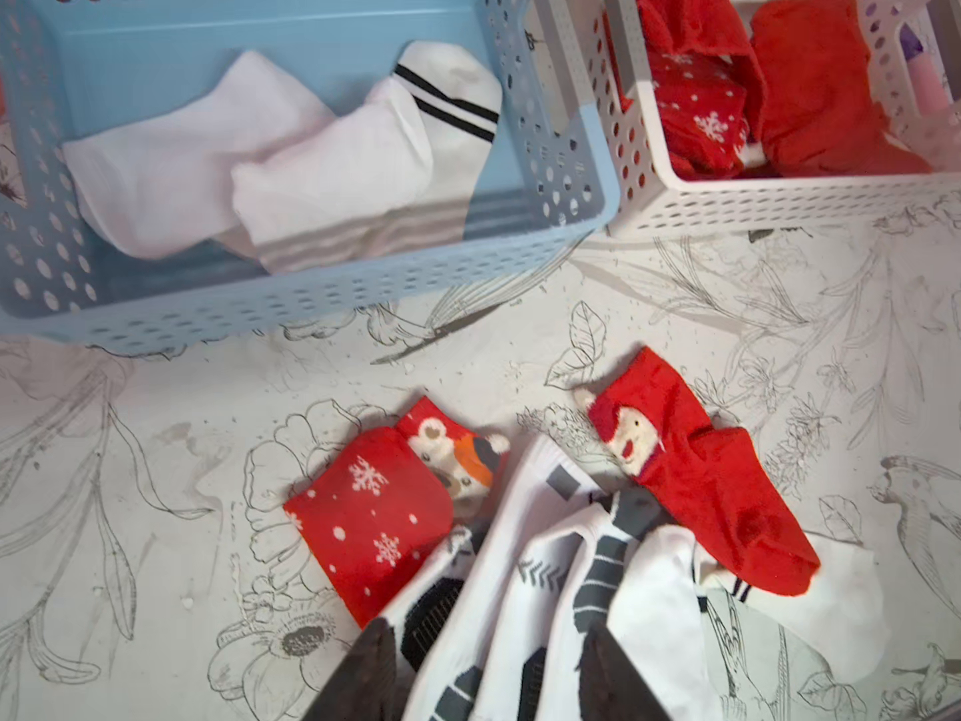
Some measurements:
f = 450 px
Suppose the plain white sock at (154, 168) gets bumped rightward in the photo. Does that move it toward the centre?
yes
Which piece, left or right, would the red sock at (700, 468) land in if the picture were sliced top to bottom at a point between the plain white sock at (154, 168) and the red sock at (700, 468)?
right
